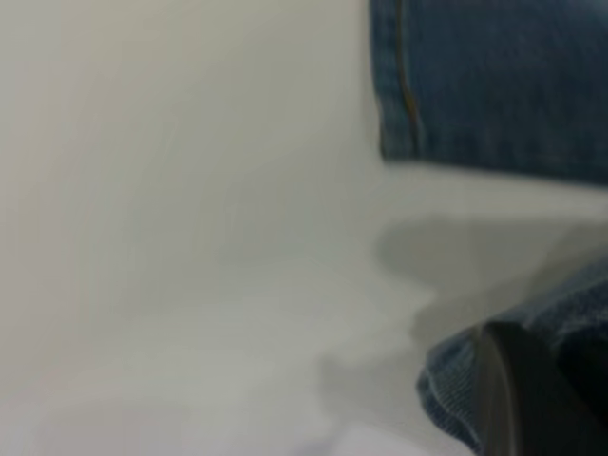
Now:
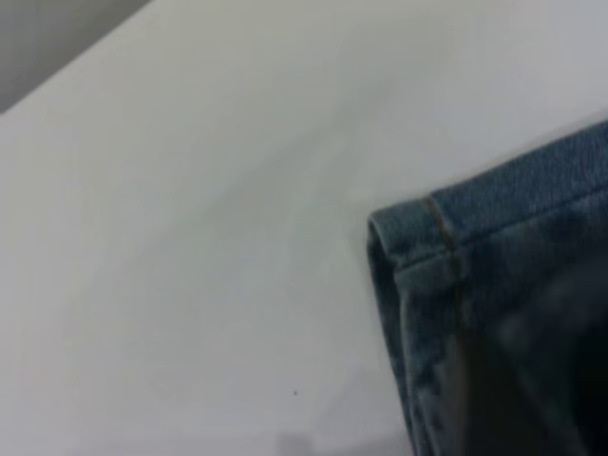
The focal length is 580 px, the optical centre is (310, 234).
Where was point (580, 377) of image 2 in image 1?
on the gripper
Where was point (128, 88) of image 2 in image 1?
out of view
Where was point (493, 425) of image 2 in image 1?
on the gripper
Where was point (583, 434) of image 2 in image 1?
on the gripper
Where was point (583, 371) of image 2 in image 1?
on the gripper
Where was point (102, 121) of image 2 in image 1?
out of view
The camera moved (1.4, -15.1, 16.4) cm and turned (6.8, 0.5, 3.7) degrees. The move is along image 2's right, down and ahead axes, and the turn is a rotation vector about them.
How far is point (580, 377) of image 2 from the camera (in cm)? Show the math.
In image 1: it moves with the camera, so can't triangulate
Depth ≈ 10.9 cm
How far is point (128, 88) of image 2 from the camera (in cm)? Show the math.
In image 1: out of view, so can't triangulate
Depth ≈ 16.9 cm
